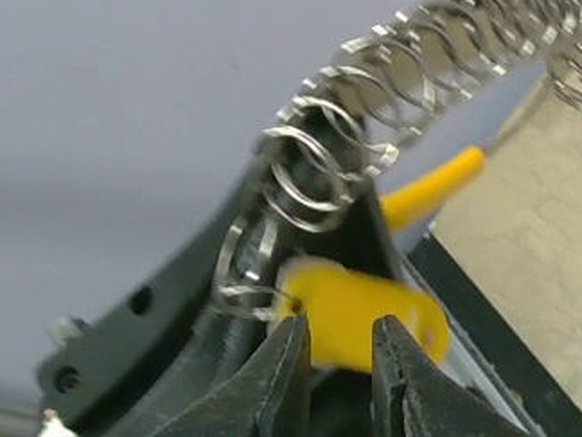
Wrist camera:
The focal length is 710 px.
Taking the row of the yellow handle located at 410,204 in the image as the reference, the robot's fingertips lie below it.
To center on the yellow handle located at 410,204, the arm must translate right.
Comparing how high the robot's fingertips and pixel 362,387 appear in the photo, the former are higher.
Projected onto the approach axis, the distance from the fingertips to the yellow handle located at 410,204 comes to 7.4 cm.
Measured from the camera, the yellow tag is 17.2 cm away.
